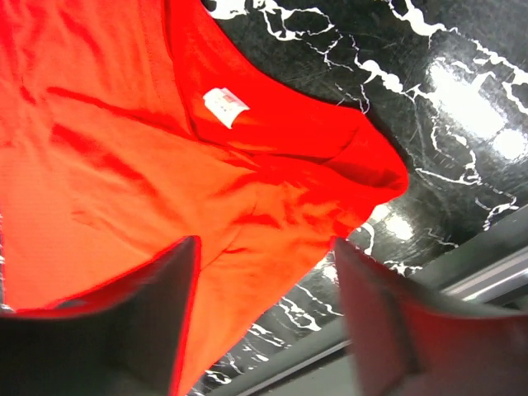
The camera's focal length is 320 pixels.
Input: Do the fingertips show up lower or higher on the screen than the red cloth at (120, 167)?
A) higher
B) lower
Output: B
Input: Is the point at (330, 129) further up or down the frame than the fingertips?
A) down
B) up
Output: B
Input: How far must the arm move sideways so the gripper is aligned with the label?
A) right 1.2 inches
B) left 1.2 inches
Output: B
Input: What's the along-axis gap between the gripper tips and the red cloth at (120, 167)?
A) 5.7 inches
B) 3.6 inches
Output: A
